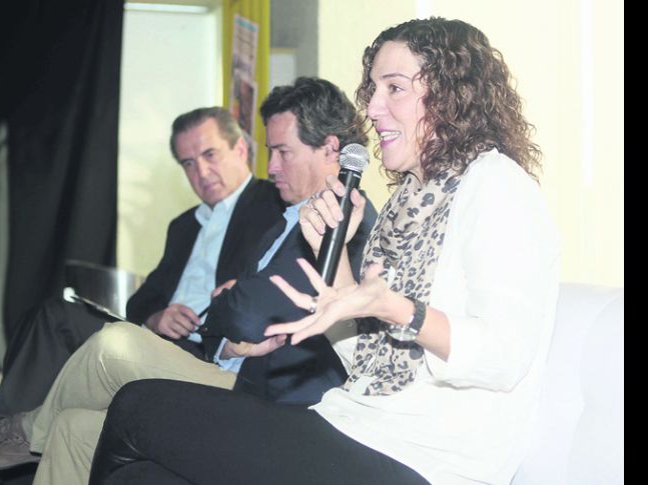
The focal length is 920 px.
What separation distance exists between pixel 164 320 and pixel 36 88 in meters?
3.07

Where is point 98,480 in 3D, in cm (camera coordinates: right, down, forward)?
(-40, 42, 160)

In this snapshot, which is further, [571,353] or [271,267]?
[271,267]

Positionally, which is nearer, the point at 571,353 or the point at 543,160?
the point at 571,353

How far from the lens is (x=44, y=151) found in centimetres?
556

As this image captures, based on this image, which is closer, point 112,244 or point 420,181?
point 420,181

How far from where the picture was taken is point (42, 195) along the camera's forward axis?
5.55 m

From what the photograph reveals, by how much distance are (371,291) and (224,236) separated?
192 cm

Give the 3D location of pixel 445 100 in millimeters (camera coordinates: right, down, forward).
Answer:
(217, -255, 1652)

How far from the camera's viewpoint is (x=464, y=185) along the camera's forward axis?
1551mm

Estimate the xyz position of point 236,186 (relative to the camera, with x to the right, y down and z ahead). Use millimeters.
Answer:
(-325, -209, 3409)

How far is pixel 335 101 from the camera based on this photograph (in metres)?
2.72

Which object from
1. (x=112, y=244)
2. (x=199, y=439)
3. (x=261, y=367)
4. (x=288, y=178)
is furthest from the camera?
(x=112, y=244)

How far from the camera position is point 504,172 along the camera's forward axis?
4.96 feet

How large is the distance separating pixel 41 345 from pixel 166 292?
18.6 inches

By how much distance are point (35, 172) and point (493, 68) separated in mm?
4391

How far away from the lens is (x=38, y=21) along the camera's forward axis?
545 centimetres

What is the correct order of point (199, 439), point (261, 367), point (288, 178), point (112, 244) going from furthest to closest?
point (112, 244), point (288, 178), point (261, 367), point (199, 439)

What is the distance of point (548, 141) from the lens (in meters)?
2.46

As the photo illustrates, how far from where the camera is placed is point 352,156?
5.48 ft

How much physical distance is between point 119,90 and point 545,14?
3.69m

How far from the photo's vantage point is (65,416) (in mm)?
2244

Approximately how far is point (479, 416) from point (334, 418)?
0.25m
